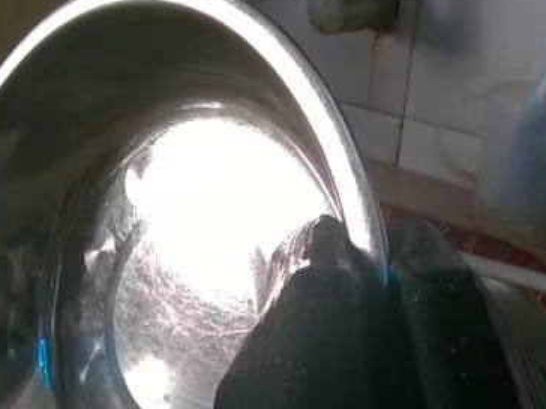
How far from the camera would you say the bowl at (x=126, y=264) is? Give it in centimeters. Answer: I'd estimate 18.4 cm.
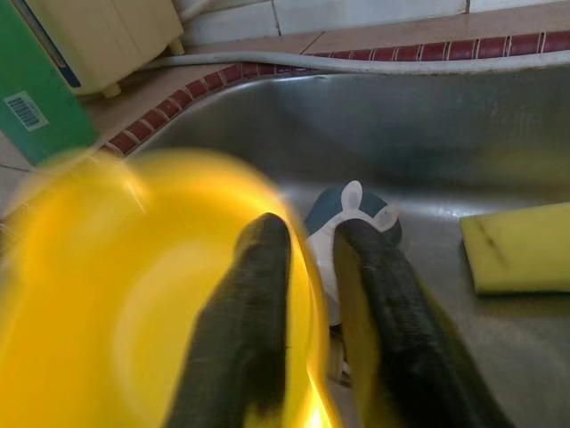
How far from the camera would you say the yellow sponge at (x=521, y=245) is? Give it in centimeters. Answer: I'd estimate 27.5 cm.
